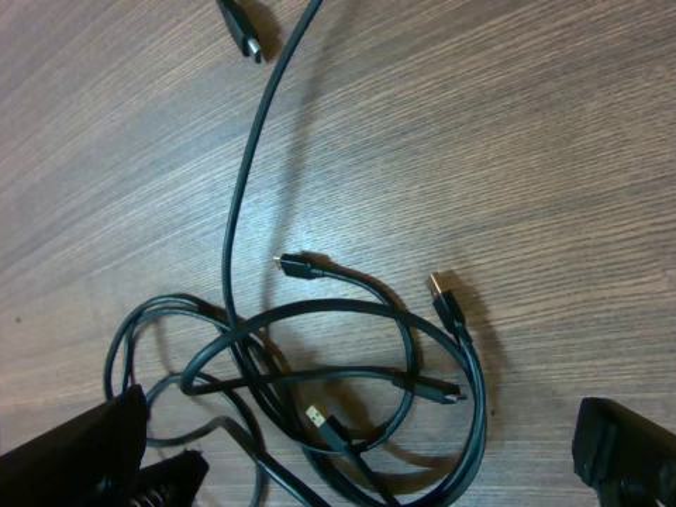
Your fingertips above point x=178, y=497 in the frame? Yes.
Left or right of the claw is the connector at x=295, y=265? Left.
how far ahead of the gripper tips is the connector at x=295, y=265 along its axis Looks like 0.177 metres.
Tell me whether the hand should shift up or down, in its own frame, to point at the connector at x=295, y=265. Move down.
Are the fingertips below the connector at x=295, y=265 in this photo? Yes.
